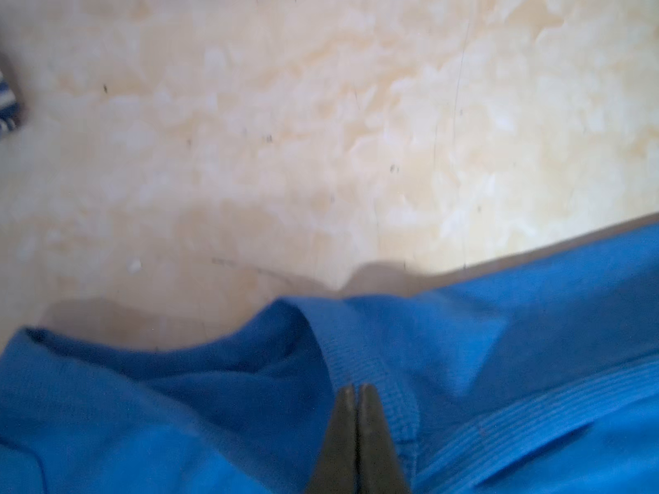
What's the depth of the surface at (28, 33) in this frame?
18.4 cm
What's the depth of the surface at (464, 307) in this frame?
15.2 cm
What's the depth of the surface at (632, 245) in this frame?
15.8 cm
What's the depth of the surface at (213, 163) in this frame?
17.2 cm
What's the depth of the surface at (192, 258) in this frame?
16.6 cm
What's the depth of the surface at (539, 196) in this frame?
16.5 cm
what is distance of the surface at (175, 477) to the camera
14.0 cm
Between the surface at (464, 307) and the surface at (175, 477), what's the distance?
16.6 cm
